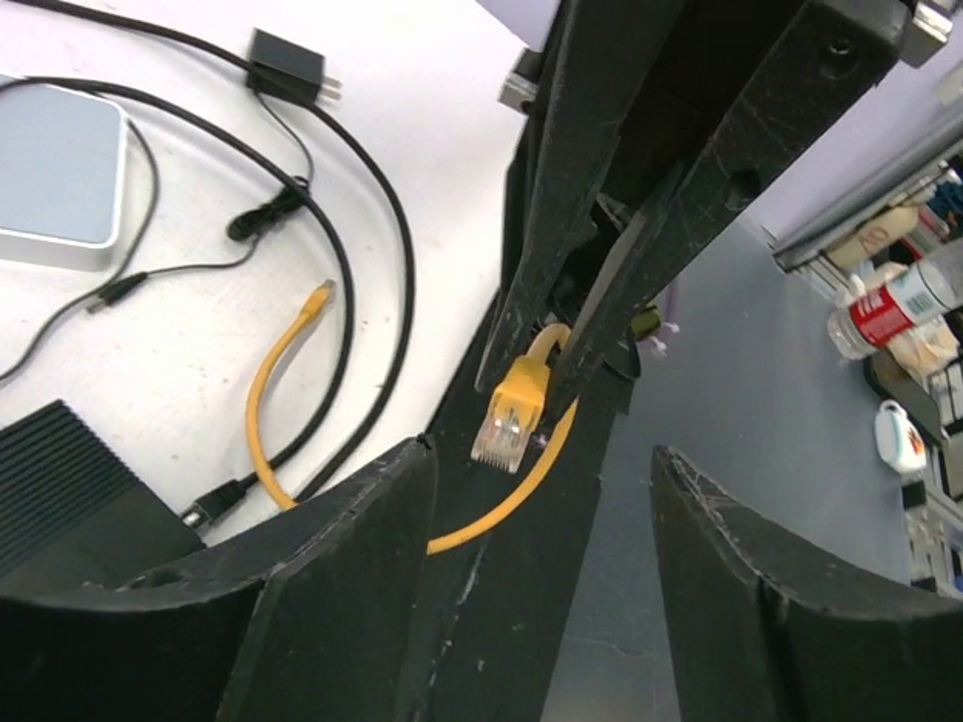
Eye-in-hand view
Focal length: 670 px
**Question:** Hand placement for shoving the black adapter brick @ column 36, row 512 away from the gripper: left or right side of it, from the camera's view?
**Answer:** right

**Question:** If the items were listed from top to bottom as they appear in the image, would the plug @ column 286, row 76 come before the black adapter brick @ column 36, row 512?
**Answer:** yes

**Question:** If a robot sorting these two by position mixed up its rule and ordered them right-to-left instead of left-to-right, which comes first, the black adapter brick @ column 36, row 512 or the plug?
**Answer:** the plug

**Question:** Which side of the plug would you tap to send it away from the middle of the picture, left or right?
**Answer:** right

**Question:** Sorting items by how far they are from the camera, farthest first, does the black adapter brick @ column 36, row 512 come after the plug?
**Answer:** yes

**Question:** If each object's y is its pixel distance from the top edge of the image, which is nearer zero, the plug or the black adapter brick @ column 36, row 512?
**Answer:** the plug

